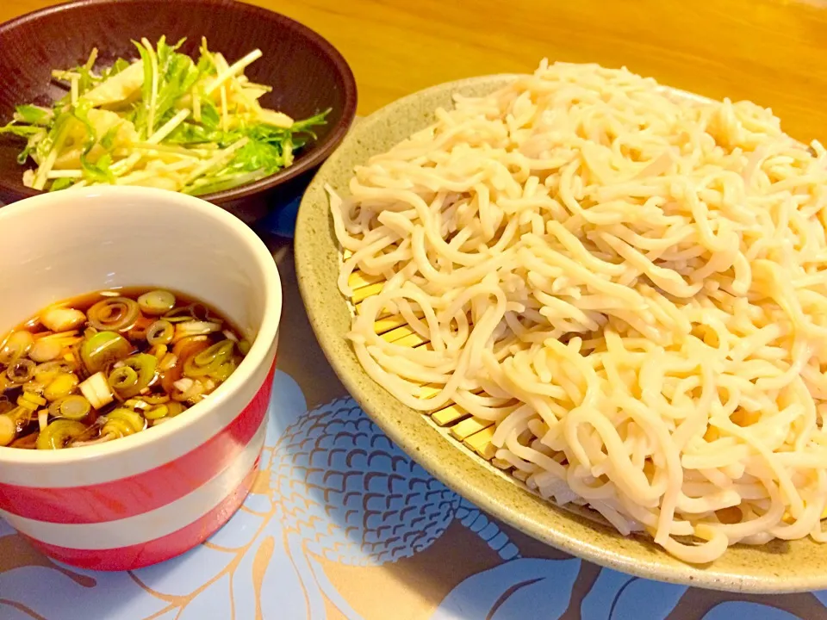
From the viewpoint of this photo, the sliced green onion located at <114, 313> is 254 mm away.
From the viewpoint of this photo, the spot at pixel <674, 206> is 280 mm away.
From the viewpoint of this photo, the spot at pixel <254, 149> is 340 mm away.
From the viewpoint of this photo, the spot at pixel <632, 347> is 267 mm away.
